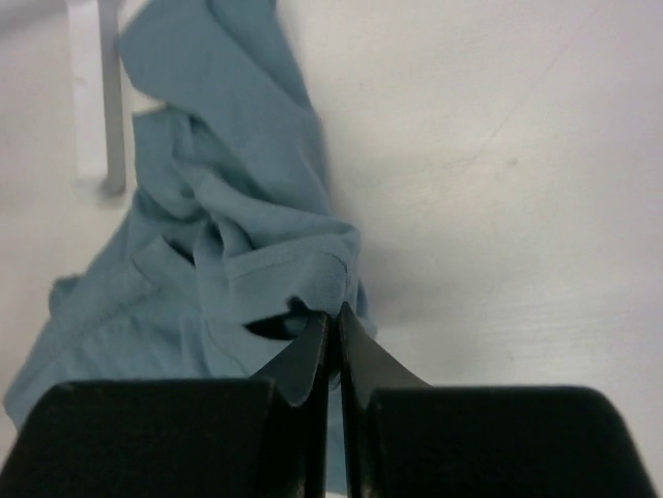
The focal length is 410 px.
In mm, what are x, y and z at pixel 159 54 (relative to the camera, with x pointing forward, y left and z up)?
(299, 134, 149)

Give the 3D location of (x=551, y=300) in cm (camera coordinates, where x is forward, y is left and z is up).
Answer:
(26.4, -13.8, -2.9)

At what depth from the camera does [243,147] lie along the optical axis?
242 mm

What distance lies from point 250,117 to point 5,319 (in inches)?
12.49

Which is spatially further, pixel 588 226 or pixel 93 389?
pixel 588 226

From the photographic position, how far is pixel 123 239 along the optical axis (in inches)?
10.96

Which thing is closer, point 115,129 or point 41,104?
point 115,129

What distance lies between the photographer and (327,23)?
294 millimetres

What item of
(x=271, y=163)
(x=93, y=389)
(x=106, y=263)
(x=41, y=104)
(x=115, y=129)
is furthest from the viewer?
(x=41, y=104)

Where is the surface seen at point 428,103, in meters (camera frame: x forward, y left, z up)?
(0.279, -0.061, 0.104)

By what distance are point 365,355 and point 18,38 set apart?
1.491ft

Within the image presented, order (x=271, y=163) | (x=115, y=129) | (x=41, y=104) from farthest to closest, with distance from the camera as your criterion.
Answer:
1. (x=41, y=104)
2. (x=115, y=129)
3. (x=271, y=163)

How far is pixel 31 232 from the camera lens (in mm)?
364

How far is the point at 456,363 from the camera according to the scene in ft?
0.915

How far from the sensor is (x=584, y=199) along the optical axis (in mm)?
258

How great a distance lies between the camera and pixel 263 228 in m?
0.217

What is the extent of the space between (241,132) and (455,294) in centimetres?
17.4

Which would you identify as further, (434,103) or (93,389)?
(434,103)

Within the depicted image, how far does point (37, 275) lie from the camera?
36.3 cm

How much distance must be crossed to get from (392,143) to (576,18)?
0.454 ft

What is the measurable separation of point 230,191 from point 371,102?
12.5 centimetres

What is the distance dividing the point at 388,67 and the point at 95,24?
0.236 metres

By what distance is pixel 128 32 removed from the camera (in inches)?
12.50
